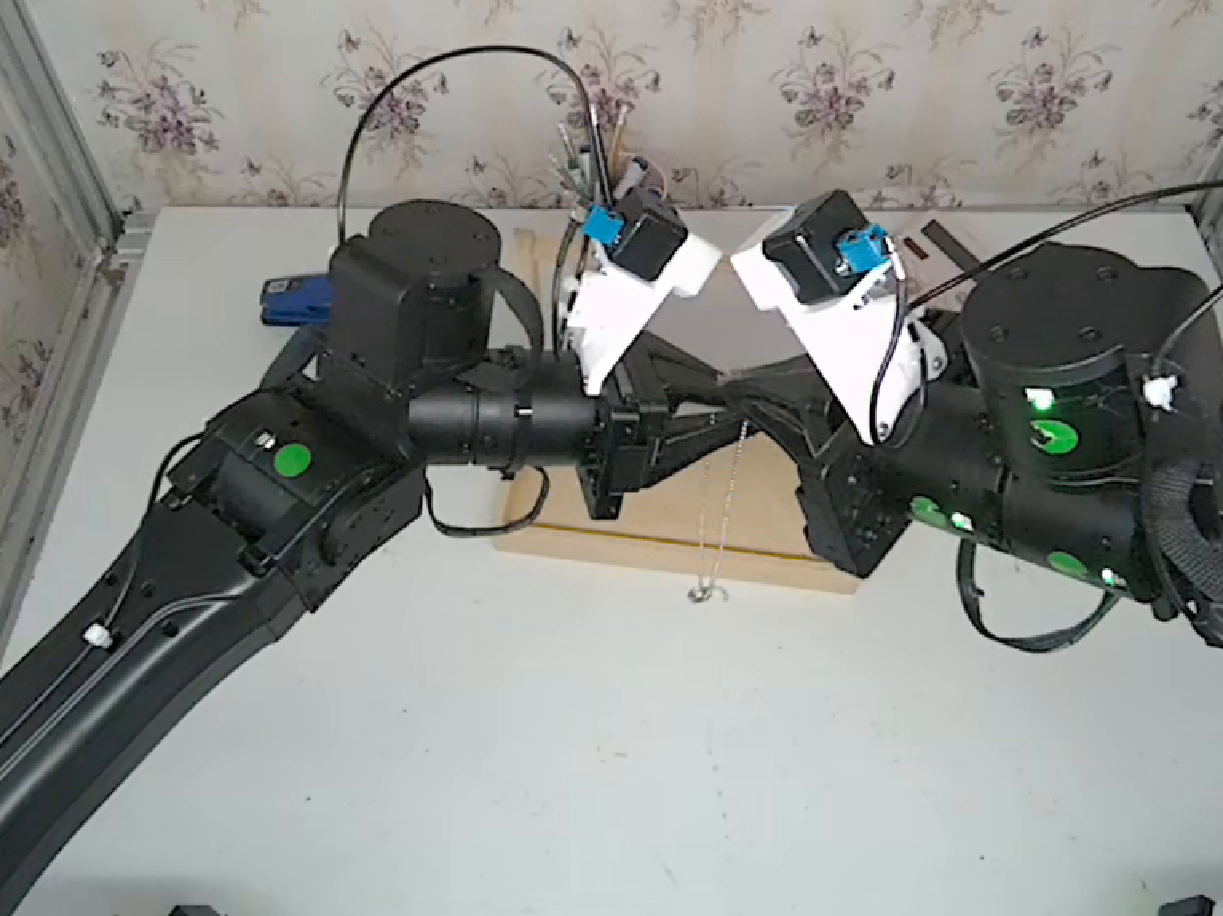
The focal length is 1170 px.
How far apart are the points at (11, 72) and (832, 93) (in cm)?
78.0
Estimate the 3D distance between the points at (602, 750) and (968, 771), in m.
0.273
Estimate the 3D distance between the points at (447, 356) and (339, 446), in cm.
5.9
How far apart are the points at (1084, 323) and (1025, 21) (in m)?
0.853
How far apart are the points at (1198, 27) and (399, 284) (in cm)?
93.4
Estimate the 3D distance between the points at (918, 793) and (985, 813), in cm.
4.8
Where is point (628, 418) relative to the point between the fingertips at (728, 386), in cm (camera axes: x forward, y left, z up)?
-1.7, 4.7, -1.3
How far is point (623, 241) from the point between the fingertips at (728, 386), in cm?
8.5
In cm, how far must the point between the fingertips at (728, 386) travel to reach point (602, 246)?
8.7
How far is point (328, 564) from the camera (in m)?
0.478
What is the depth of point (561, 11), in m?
1.096
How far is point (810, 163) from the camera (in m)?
1.232
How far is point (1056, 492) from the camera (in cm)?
37.5
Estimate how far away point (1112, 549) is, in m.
0.384
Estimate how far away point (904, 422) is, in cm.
44.5
